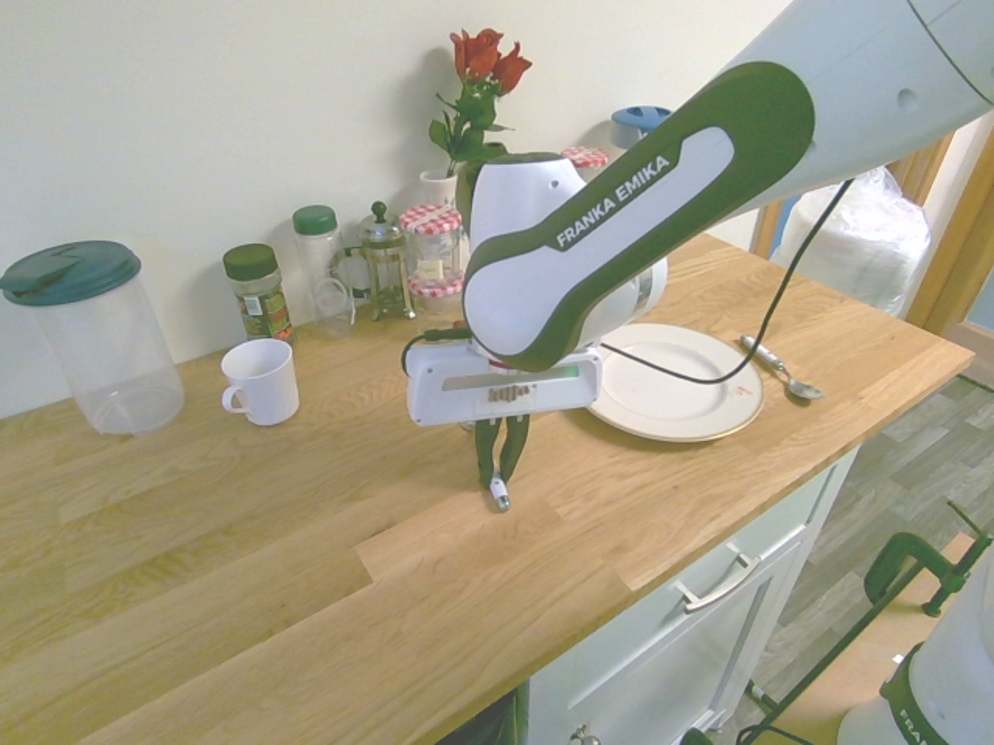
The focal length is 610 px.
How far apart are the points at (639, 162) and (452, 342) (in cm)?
28.2
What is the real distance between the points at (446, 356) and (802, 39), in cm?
36.4
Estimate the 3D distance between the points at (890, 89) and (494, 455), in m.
0.464
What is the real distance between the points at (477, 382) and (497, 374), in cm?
2.1
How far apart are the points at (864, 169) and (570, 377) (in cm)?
33.3
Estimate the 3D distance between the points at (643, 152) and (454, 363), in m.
0.289
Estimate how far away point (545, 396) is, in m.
0.618
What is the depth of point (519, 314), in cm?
39.9
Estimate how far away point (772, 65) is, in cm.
29.6
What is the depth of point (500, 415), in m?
0.616
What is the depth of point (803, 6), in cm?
30.3
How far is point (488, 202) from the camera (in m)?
0.498
